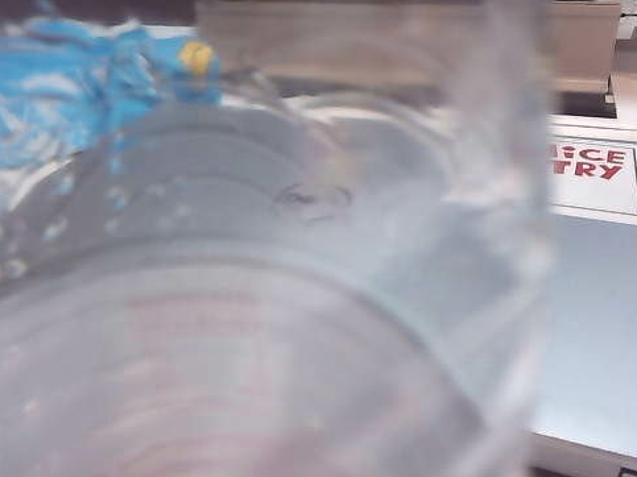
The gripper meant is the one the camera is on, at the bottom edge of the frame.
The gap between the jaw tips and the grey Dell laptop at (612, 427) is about 13.2 cm.
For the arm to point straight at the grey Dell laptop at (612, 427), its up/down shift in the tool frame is 5.9 cm down.
